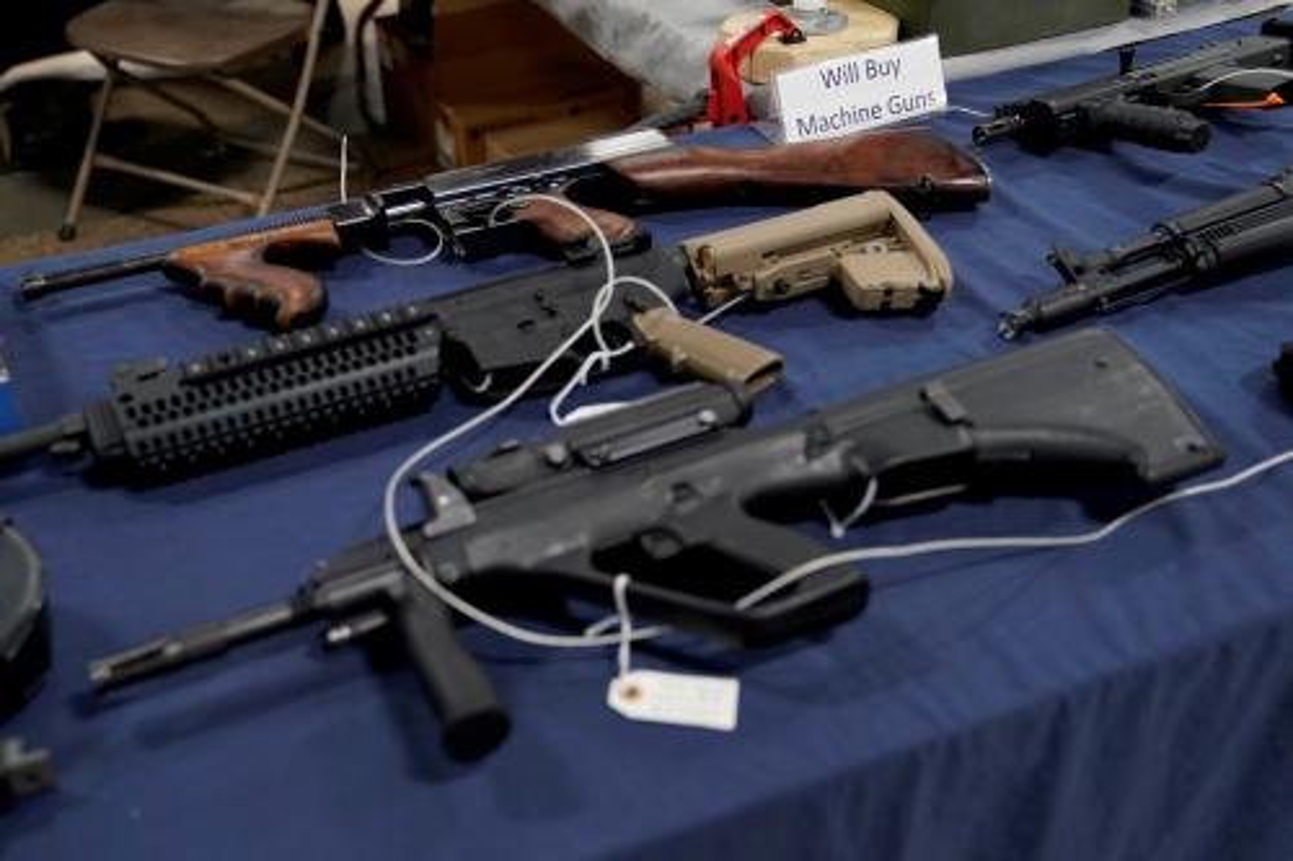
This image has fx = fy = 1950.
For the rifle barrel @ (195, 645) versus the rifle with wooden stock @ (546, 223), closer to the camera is the rifle barrel.
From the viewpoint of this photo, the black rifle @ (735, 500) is 1.24 metres away.
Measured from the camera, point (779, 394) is 1.43 metres away.
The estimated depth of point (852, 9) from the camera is 1.97 metres.
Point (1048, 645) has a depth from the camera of 1.21 metres.
